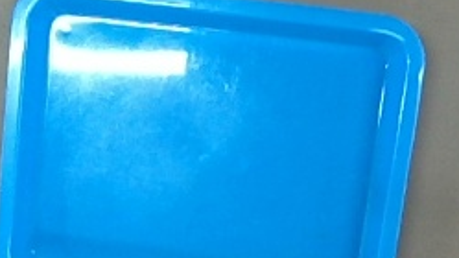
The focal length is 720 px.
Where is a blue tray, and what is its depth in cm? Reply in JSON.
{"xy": [209, 150], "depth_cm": 61.0}
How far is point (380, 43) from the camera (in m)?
0.576
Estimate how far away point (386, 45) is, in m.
0.574
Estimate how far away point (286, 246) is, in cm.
61.8
